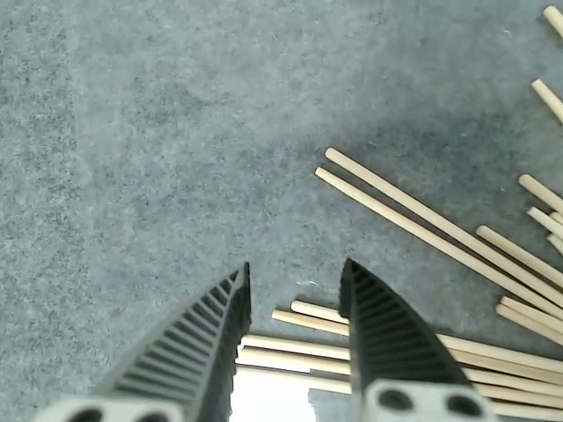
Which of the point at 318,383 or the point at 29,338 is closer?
the point at 318,383

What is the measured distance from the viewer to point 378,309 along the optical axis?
105mm

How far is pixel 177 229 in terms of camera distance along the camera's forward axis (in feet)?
0.75

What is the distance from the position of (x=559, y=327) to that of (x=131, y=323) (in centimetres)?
22.9

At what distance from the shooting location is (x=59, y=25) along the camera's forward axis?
0.24m

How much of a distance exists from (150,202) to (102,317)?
0.07 m

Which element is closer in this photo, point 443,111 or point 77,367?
point 443,111

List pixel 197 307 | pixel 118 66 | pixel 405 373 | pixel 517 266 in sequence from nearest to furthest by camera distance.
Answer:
pixel 405 373
pixel 197 307
pixel 517 266
pixel 118 66

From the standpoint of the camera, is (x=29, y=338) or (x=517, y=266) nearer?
(x=517, y=266)

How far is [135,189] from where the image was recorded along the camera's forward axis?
232 mm

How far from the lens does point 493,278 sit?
7.93 inches

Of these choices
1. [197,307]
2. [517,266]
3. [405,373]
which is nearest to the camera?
[405,373]

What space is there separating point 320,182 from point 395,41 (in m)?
0.08

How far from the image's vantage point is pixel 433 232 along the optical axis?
20.6 centimetres

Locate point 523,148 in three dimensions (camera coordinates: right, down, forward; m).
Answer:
(0.123, -0.032, 0.200)

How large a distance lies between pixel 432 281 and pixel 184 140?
15.6cm

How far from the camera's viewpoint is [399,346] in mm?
90

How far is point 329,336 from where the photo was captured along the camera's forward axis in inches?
8.43

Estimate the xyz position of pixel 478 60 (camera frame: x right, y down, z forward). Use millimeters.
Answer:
(101, -78, 203)

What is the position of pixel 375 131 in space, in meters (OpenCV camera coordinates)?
(0.051, -0.043, 0.211)

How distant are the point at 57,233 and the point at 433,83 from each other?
0.752 feet

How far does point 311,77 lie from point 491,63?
0.09 m

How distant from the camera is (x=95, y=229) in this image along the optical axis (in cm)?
23.5
